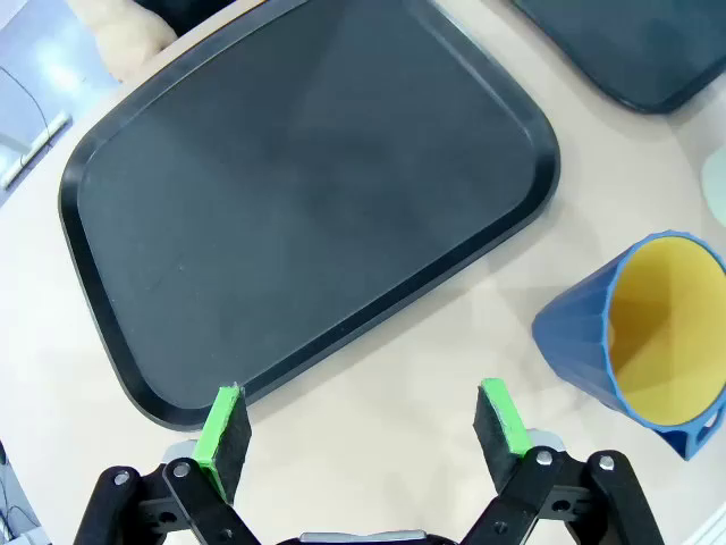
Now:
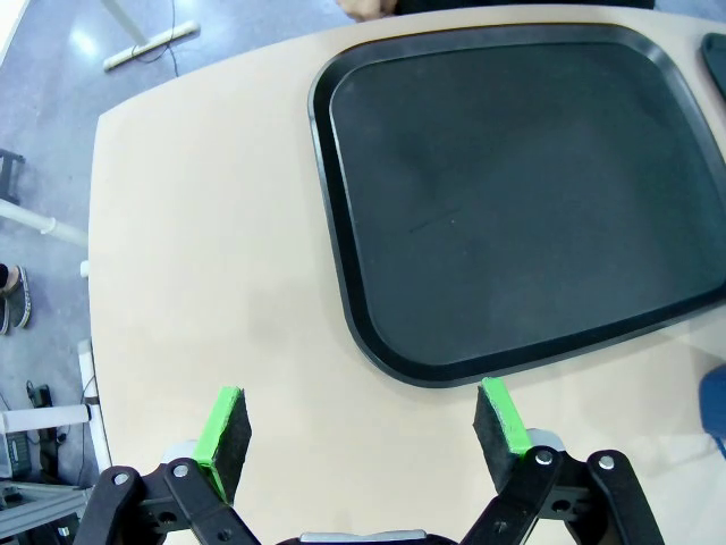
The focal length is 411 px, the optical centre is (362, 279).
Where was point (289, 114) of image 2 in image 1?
[56, 221]
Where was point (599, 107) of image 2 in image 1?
[308, 74]
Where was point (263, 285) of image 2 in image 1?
[76, 376]
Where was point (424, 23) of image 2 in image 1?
[137, 79]
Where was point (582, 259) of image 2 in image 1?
[312, 250]
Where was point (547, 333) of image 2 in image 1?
[295, 342]
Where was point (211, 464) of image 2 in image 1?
on the gripper
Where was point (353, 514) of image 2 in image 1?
out of view
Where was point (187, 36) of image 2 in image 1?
[63, 128]
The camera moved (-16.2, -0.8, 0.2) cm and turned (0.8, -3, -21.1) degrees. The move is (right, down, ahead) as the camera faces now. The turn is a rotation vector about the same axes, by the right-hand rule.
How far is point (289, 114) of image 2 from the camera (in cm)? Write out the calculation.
In image 1: (56, 221)
Lens distortion: too large to triangulate
Estimated depth ≈ 30.1 cm
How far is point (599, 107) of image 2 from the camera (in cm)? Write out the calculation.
In image 1: (308, 74)
Lens distortion: too large to triangulate
Estimated depth ≈ 27.5 cm
